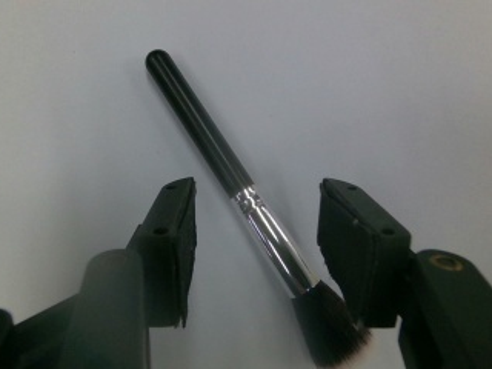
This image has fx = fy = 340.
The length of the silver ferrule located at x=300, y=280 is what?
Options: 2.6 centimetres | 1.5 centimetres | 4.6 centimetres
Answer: 4.6 centimetres
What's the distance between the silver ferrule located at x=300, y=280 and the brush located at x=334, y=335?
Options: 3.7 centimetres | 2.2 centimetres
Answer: 2.2 centimetres
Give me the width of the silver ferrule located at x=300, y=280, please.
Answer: 1.1 centimetres.
